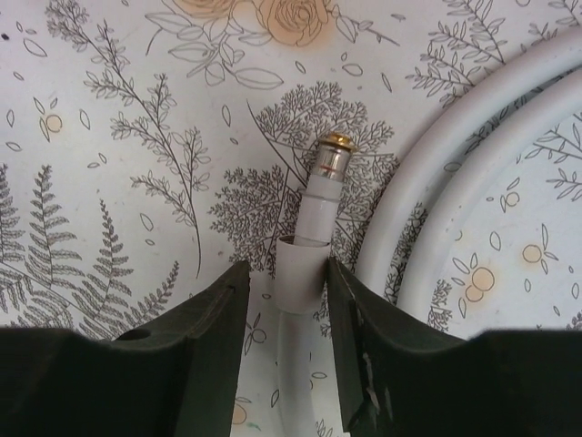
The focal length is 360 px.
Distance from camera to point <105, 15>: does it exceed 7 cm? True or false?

True

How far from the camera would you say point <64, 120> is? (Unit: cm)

Approximately 15.5 cm

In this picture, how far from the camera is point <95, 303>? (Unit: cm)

Approximately 16.5 cm

